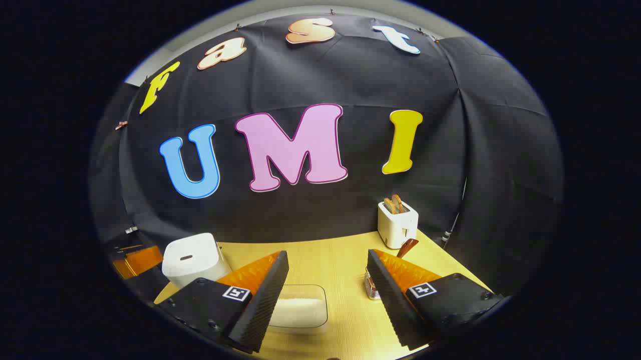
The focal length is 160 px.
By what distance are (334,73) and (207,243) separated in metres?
0.810

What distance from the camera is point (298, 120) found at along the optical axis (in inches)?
18.21

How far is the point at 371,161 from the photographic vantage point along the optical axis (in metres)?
0.571

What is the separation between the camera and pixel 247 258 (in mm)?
588

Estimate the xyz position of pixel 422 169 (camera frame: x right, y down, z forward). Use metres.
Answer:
(0.448, -0.077, 0.612)

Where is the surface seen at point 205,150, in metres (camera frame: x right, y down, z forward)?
(-0.408, -0.135, 0.451)

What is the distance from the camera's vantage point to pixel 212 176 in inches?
19.41

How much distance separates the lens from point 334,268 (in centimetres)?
50.1

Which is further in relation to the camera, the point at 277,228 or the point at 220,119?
the point at 277,228

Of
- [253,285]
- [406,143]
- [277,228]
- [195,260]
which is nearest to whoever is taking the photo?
[253,285]

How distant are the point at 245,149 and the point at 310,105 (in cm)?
26.6

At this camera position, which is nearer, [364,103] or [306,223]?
[364,103]

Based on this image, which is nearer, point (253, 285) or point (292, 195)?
point (253, 285)

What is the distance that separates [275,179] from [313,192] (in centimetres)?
14.7

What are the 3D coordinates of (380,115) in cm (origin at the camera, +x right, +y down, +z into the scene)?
(20.7, -27.4, 49.4)

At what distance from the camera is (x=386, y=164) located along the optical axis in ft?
1.945

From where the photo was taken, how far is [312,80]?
41.5 centimetres

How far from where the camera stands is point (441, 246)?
0.657 metres

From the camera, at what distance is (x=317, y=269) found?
506 millimetres

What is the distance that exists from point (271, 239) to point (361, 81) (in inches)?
31.68

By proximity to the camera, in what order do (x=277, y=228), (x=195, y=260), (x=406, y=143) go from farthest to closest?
(x=277, y=228)
(x=406, y=143)
(x=195, y=260)

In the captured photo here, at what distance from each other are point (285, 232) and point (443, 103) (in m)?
0.970

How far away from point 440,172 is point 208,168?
95.2cm
